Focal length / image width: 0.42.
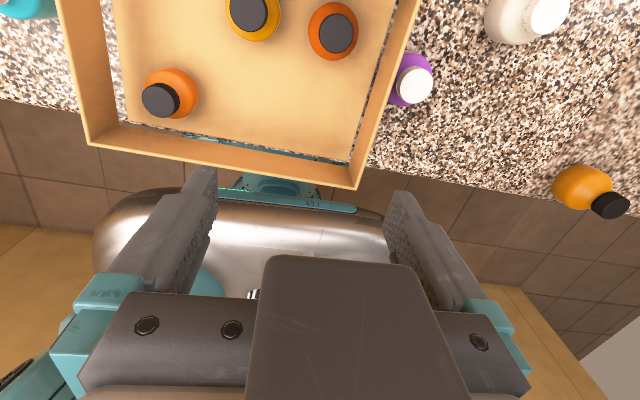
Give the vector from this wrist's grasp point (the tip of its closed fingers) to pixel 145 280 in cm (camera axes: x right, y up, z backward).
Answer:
(-4.3, -2.3, 7.6)

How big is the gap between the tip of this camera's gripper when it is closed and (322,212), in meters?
0.247

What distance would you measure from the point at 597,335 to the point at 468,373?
338.0cm

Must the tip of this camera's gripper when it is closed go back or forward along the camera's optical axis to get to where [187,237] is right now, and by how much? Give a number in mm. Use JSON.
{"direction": "back", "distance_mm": 57}

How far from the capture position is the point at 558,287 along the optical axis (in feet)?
6.427

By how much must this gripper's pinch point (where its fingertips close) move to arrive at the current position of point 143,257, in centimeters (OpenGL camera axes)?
(-4.7, -1.8, 7.1)

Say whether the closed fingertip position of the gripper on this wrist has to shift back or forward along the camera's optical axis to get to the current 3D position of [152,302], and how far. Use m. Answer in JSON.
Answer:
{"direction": "back", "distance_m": 0.093}

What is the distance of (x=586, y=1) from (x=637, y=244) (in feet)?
7.580

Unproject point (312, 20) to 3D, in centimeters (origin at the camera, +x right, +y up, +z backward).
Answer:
(-0.7, 16.3, -25.6)

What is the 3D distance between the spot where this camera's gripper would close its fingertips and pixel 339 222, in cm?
24.1

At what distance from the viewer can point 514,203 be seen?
1.537 metres

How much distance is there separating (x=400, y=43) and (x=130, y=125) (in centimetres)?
131.4

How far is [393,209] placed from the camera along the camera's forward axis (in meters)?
0.156

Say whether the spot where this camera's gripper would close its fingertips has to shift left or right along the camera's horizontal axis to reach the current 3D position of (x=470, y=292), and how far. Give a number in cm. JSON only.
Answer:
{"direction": "right", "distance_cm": 6.0}

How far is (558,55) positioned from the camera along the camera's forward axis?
316 mm

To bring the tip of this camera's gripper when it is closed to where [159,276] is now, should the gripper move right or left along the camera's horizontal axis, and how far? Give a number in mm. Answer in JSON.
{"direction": "left", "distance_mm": 40}

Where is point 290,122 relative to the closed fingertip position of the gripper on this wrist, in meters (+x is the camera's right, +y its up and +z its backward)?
(-0.027, 0.091, -0.172)

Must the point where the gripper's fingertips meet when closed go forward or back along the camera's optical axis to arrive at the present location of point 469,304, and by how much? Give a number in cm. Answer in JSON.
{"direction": "back", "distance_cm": 6.5}

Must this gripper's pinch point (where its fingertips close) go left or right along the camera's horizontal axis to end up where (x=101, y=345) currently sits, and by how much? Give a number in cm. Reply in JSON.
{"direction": "left", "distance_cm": 3.6}

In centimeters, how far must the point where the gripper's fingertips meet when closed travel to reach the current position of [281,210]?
23.8
